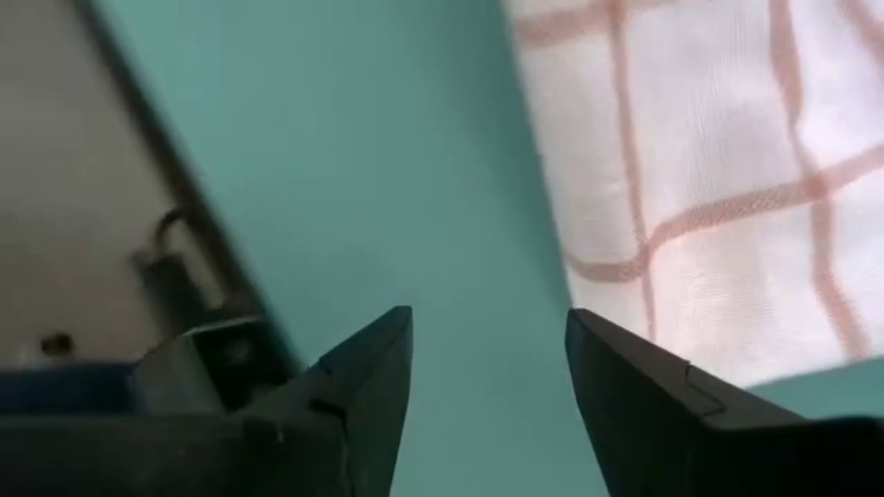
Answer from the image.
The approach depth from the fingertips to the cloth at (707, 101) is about 5.9 cm.
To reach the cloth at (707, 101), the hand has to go right.
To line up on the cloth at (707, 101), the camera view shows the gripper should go up.
